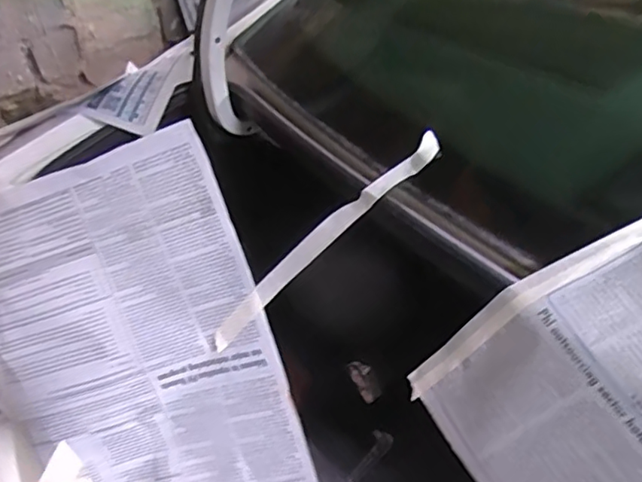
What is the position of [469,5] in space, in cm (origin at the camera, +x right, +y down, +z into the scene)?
(19.2, -30.4, 74.8)

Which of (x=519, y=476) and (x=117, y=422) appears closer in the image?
(x=519, y=476)

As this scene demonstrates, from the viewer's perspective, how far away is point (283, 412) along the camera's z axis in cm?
55.9

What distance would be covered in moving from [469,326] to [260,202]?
0.461 metres

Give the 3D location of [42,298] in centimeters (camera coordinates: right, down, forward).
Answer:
(-27.8, 5.8, 58.1)

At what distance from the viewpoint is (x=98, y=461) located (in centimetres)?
61.8

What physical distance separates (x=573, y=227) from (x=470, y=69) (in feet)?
1.342

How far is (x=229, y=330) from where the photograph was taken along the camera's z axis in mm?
569

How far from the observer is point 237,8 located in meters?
0.739

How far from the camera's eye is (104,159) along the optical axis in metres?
0.541

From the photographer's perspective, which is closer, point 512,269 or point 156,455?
point 512,269

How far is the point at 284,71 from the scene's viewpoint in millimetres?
1064

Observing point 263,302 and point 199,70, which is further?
point 199,70

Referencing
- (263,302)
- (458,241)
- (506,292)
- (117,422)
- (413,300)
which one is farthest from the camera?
(413,300)

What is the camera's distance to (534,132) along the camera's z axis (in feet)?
2.727

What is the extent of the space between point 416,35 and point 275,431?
52.0 cm

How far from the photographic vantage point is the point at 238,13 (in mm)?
744

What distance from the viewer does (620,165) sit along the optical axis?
45.2cm

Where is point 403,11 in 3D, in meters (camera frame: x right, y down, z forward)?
(0.104, -0.288, 0.726)

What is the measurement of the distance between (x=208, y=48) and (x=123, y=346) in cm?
32.9

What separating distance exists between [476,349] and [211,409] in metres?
0.285

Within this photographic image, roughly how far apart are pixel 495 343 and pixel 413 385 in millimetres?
91

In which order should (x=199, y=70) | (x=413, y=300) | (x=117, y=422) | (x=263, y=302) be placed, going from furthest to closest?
(x=413, y=300)
(x=199, y=70)
(x=117, y=422)
(x=263, y=302)
